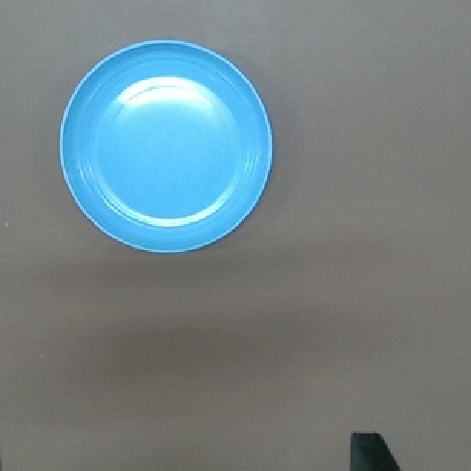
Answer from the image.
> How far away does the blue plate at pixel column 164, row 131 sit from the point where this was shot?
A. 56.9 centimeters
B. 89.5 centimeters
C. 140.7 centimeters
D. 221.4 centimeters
A.
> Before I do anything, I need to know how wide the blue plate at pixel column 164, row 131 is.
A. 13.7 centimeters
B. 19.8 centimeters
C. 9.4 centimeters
B.
